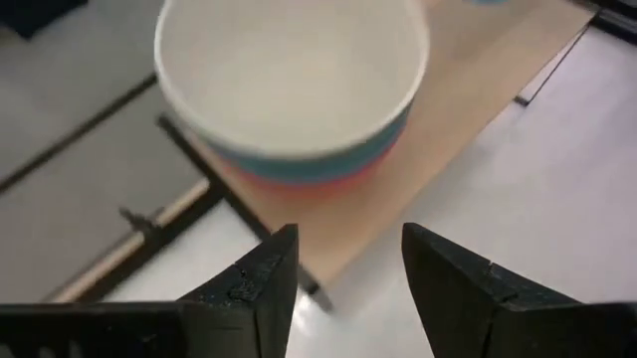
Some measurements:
<question>Using the camera on the wrist, should the hand be nudged up or down to point right at the white bowl at column 289, row 74?</question>
<answer>up</answer>
<question>left or right of the gripper, the white bowl at column 289, row 74?</question>
<answer>left</answer>
